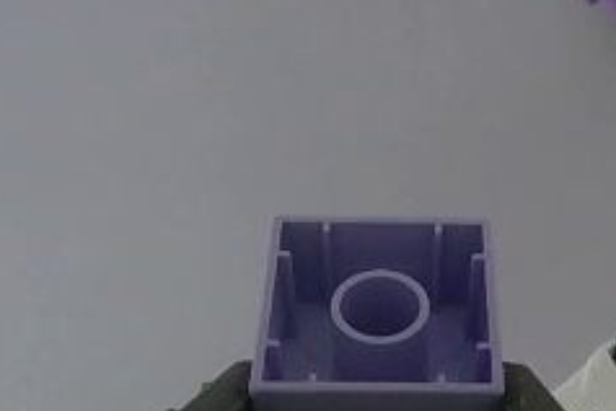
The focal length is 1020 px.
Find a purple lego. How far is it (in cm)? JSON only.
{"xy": [379, 360], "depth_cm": 13.4}
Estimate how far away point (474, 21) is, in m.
0.84
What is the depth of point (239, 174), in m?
0.89
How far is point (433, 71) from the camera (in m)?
0.86
